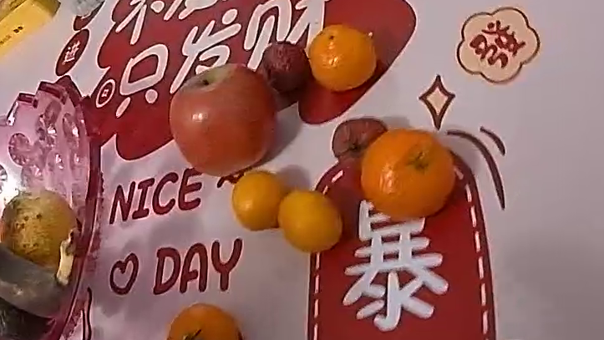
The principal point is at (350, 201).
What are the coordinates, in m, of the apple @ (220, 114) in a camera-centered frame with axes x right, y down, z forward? (-0.076, -0.058, 0.279)
